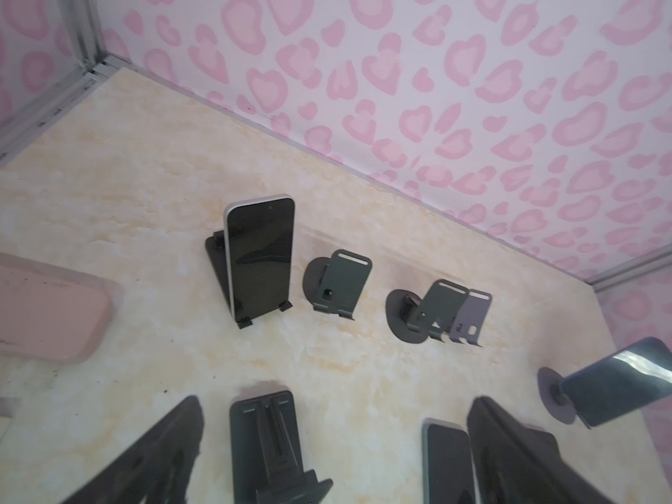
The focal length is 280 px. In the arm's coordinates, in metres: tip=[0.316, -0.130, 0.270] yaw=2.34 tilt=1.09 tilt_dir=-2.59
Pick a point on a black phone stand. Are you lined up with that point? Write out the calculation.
Black phone stand: pixel (335, 275)
Spot straight below the gripper: (234, 440)
Gap right in the picture: about 0.088 m
Gap up in the picture: about 0.167 m
Picture right, in the arm's axes = (cos(yaw), sin(yaw)) = (cos(2.34), sin(2.34)) = (-0.696, 0.718)
Picture up, in the arm's axes = (-sin(yaw), cos(yaw)) = (-0.718, -0.696)
Move = gap right * picture right + gap up * picture up = 0.088 * (-0.696, 0.718) + 0.167 * (-0.718, -0.696) = (-0.181, -0.053) m
New position = tip + move = (0.316, -0.130) + (-0.181, -0.053) = (0.135, -0.183) m
Length of the move = sqrt((-0.181)^2 + (-0.053)^2) = 0.189 m
Lined up (within 0.02 m)? 0.189 >= 0.02, so no
